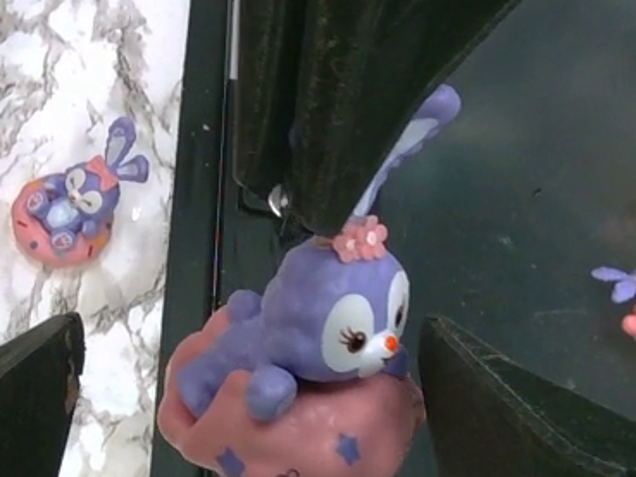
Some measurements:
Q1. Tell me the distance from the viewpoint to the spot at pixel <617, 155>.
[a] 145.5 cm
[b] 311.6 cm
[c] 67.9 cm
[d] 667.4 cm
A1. [c]

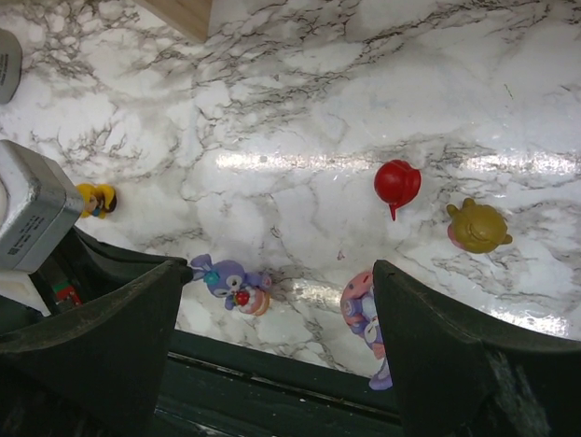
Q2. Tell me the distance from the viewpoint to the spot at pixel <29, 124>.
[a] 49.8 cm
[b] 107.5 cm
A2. [a]

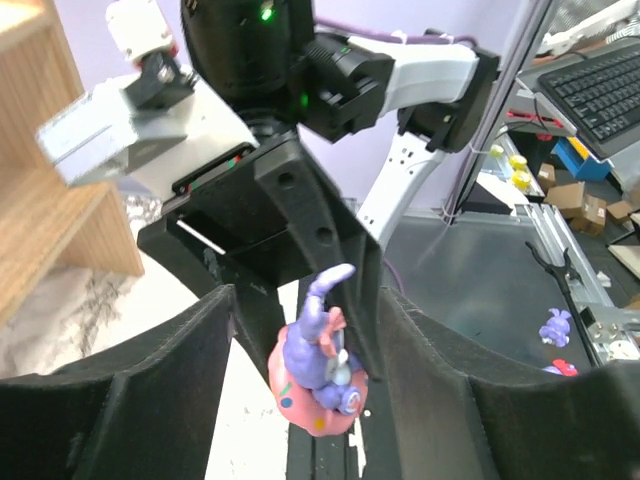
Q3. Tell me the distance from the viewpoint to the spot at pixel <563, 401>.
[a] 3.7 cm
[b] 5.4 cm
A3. [a]

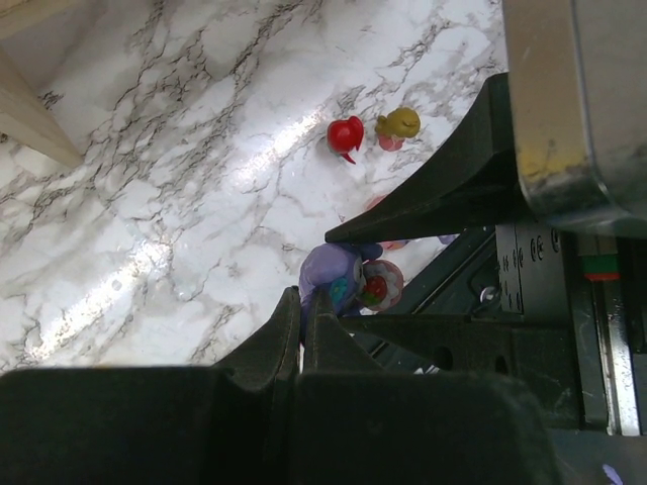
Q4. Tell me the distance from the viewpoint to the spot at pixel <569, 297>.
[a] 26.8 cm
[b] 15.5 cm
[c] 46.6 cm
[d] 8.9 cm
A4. [d]

